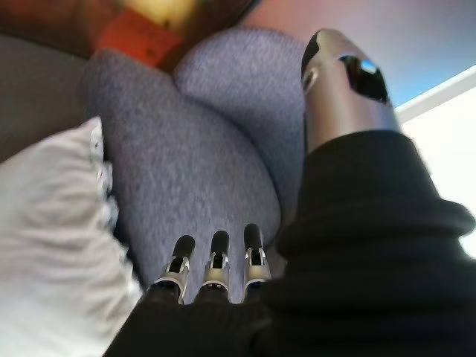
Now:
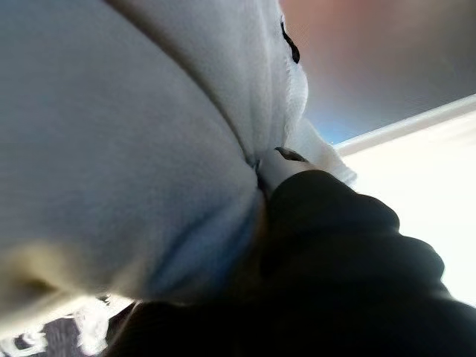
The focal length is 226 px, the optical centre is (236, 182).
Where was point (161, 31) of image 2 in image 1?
out of view
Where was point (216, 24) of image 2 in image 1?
out of view
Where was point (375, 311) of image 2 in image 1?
on the gripper
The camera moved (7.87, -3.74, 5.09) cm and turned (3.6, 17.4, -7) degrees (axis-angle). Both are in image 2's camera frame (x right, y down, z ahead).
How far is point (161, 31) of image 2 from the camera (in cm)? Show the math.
Same point in image 1: out of view, so can't triangulate
Estimated depth ≈ 6.3 cm
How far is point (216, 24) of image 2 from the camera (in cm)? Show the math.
Same point in image 1: out of view, so can't triangulate
Estimated depth ≈ 7.2 cm
